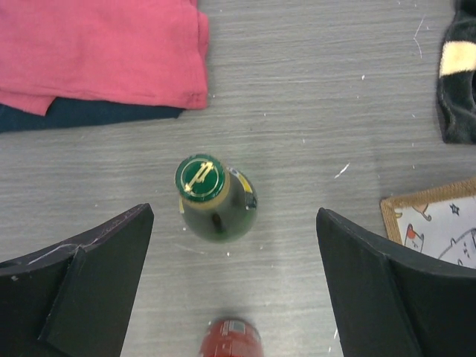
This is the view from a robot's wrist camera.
<question>Can you confirm the jaws are lined up with the bottle at <216, 199> to within 0.023 m? Write 1 for yes and 0 for no.</question>
<answer>1</answer>
